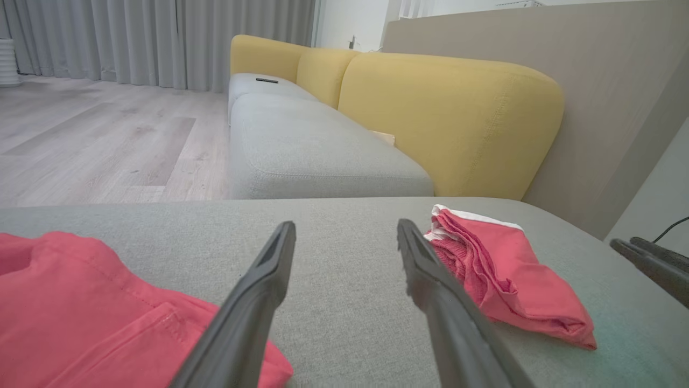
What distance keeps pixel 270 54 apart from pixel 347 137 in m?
2.108

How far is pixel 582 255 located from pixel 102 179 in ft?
5.058

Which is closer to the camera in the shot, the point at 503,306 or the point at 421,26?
the point at 503,306

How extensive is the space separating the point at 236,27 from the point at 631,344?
380.5 cm

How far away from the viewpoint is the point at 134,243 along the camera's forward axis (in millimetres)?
275

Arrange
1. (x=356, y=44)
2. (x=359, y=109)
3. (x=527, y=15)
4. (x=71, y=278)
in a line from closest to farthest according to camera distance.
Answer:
(x=71, y=278) < (x=527, y=15) < (x=359, y=109) < (x=356, y=44)

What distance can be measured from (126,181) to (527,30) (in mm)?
1628

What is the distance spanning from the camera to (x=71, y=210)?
0.317 meters

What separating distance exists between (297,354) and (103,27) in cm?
388.0

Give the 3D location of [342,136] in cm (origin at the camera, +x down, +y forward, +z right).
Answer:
(-22.4, 85.3, -0.8)

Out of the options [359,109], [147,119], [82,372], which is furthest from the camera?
[147,119]

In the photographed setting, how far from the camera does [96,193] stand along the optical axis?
3.143 feet

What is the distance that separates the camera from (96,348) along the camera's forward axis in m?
0.138

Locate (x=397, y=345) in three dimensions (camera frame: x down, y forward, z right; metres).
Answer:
(0.118, 0.220, 0.045)

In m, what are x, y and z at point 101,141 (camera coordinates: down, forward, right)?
(-0.346, 1.364, -1.307)

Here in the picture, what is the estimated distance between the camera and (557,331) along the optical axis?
23.1cm

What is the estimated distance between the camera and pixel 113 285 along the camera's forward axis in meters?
0.173

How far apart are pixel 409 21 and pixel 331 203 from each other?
1.523 meters

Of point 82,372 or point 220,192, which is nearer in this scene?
point 82,372

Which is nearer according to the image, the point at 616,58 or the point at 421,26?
the point at 616,58

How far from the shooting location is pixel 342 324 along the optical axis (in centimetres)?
22.9

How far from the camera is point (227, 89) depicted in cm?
322.2

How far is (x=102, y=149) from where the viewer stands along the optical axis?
1.288 m
